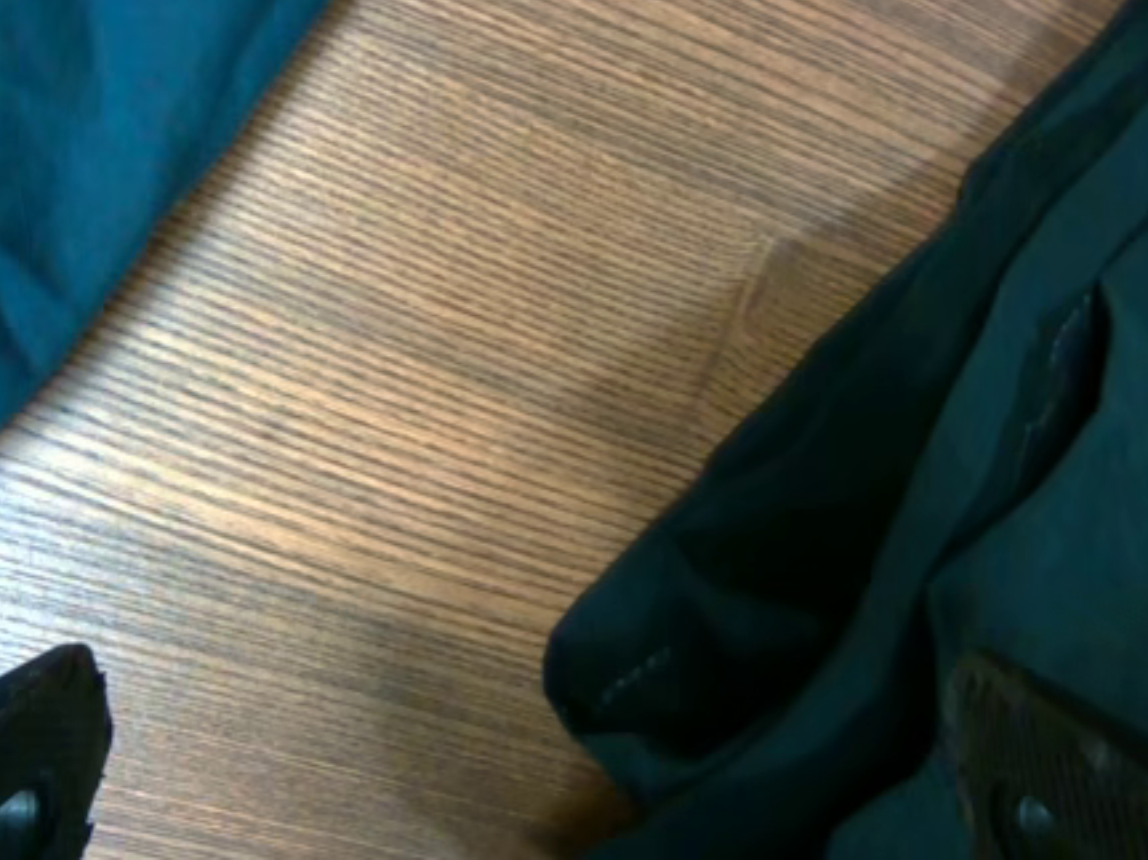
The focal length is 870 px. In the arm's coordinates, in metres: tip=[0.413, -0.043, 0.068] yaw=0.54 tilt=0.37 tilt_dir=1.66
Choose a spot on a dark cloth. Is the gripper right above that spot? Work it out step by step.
Dark cloth: pixel (1048, 475)
Where the gripper would land: (460, 504)
Gap right in the picture ≈ 0.125 m
Gap up in the picture ≈ 0.004 m
Picture right, in the arm's axes = (cos(yaw), sin(yaw)) = (cos(0.54), sin(0.54)) = (0.858, 0.514)
Picture up, in the arm's axes = (-sin(yaw), cos(yaw)) = (-0.514, 0.858)
Move = gap right × picture right + gap up × picture up = 0.125 × (0.858, 0.514) + 0.004 × (-0.514, 0.858) = (0.105, 0.068) m
Target = tip + move = (0.413, -0.043) + (0.105, 0.068) = (0.518, 0.025) m
Distance to move = √(0.105² + 0.068²) = 0.125 m
Lined up (within 0.02 m)? 0.125 ≥ 0.02, so no
